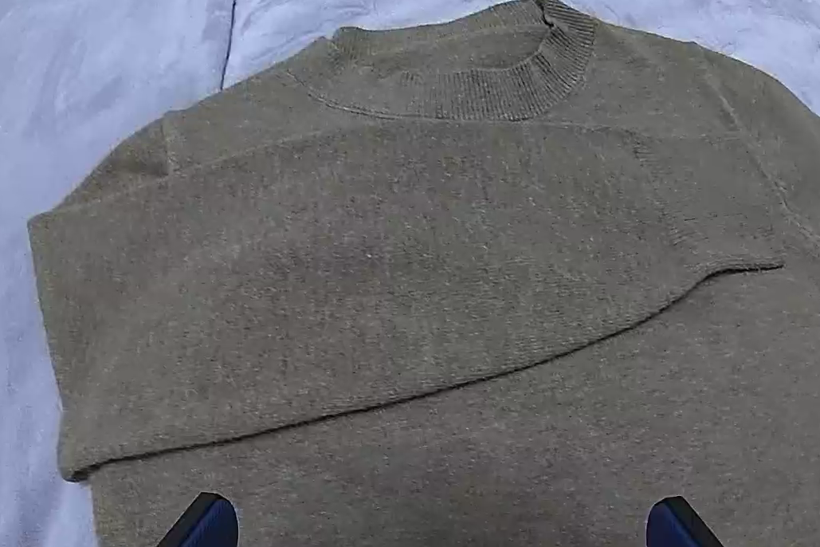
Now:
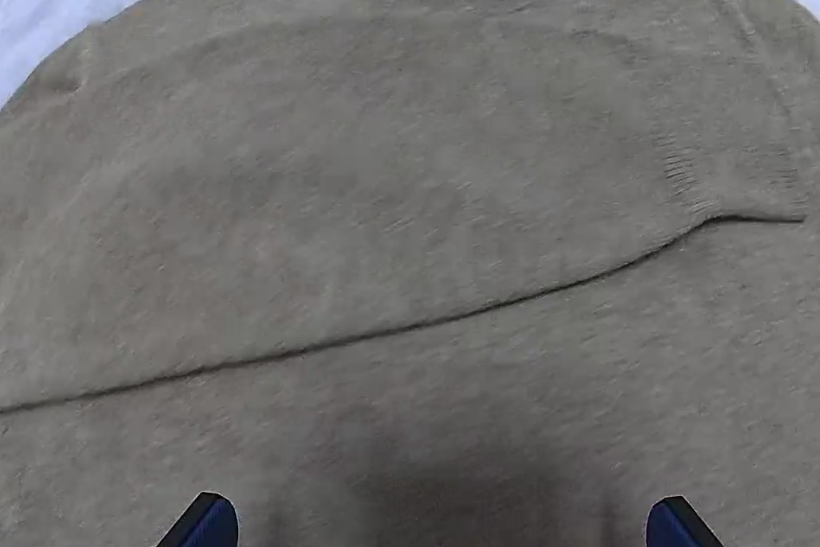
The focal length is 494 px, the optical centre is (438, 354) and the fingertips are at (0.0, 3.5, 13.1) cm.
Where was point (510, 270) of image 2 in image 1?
[564, 327]
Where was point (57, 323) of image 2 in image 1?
[182, 380]
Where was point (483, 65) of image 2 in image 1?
[526, 165]
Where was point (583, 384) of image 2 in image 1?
[625, 411]
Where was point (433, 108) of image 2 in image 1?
[492, 202]
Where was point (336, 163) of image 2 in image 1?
[423, 249]
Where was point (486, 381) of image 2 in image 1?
[553, 414]
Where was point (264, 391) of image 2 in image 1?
[380, 432]
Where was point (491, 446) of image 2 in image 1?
[562, 463]
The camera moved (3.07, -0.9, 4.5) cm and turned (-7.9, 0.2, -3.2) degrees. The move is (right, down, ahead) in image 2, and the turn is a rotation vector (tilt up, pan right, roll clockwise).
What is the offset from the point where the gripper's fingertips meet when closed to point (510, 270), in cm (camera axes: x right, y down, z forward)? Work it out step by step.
Same point in image 1: (564, 327)
Lens distortion: small
With the camera's turn undone = (564, 327) rotated by (7.9, -0.2, 3.2) degrees = (567, 265)
Parallax in x = 567 - 510 = 57 px
Pixels from centre = 567 - 438 = 129 px
Depth = (focal length × move right - pixels from centre × move ahead) / parallax = (494 × 3.07 - 129 × 4.5) / 57 = (1516.58 - 580.5) / 57 = 936.08 / 57 = 16.4 cm
Right of the camera = (x - centre x) × depth / focal length = (510 - 438) × 16.4 / 494 = 2.4 cm
Down from the camera = (y - centre y) × depth / focal length = (270 - 354) × 16.4 / 494 = -2.8 cm
From the fingertips = (right, down, depth) - fingertips = (2.4, -2.8, 16.4) - (0.0, 3.5, 13.1) = (2.4, -6.3, 3.3) cm
Would closing now pinch that exact spot? no
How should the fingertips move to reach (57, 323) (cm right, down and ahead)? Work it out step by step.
Same point in image 1: (182, 380)
Lens distortion: too large to triangulate
Depth ≈ 14.3 cm
Right of the camera ≈ -14.2 cm
Down from the camera ≈ -1.2 cm
From the fingertips = (right, down, depth) - fingertips = (-14.2, -1.2, 14.3) - (0.0, 3.5, 13.1) = (-14.2, -4.7, 1.2) cm
Would closing now pinch that exact spot? no
